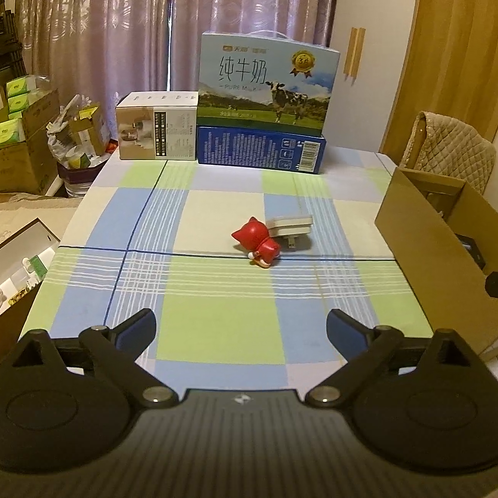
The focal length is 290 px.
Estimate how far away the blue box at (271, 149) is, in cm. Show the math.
Actual size: about 27.4 cm
Endpoints: (196, 143), (323, 154)
Size in pixels = sqrt((323 - 196)^2 + (154 - 143)^2) = 127 px
Distance = focal length * actual size / size in pixels = 290 * 27.4 / 127 = 62.6 cm
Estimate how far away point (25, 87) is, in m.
0.875
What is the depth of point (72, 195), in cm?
105.8
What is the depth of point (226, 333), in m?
0.322
